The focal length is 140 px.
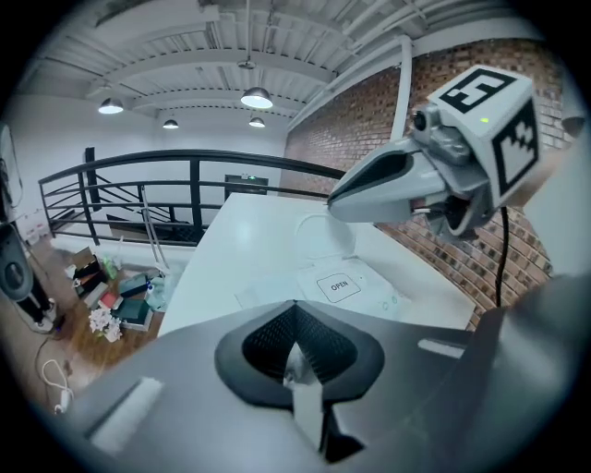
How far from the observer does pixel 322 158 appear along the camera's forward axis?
239.0cm

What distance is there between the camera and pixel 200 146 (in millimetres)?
4396

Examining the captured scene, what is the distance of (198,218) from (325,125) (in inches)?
107.74

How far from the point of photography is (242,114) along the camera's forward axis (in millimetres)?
4284

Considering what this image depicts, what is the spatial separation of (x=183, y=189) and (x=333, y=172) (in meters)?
6.32

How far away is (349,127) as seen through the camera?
5.318 feet

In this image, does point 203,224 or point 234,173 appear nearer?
point 203,224

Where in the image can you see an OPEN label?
(339, 285)

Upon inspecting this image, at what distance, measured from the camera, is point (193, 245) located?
45.15 inches

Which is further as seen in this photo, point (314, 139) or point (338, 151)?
point (314, 139)

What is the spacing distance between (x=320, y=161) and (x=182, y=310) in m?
2.84

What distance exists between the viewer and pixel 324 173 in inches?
43.08

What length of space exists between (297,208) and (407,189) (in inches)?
20.99

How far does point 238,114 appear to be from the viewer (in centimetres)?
423.8

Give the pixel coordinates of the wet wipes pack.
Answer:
(355, 294)

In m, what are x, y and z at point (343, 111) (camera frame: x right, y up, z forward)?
(0.754, 1.931, 1.700)

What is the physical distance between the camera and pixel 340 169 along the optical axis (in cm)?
187.7

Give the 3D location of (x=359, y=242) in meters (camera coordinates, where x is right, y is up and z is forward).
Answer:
(0.187, -0.024, 0.388)

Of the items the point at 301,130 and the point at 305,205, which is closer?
the point at 305,205
